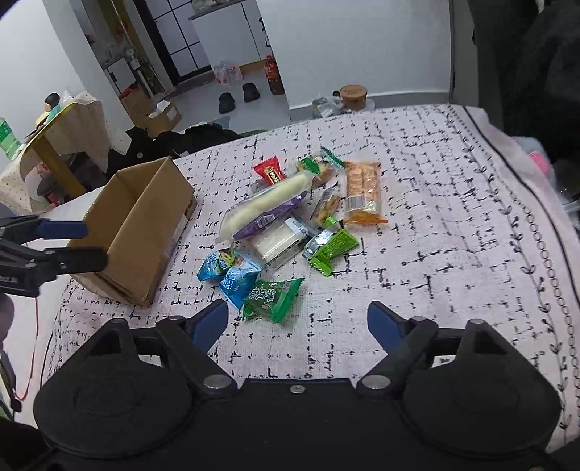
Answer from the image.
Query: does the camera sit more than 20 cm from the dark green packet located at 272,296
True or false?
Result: true
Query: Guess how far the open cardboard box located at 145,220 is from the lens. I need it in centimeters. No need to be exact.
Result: 32 cm
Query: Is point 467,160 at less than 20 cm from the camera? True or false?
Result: false
